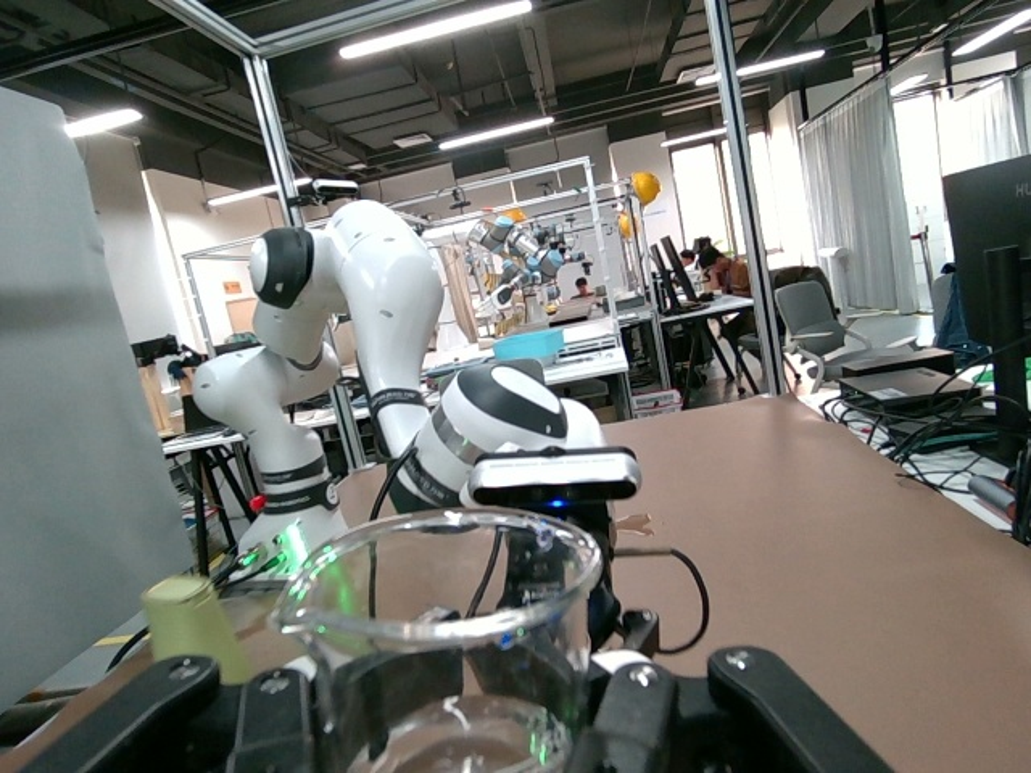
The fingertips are 33.2 cm off the tabletop.
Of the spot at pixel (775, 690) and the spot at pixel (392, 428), the spot at pixel (392, 428) is lower.
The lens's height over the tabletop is 41.5 cm.
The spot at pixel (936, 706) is 0.0 cm above the tabletop.
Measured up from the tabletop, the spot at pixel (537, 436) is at 28.9 cm.
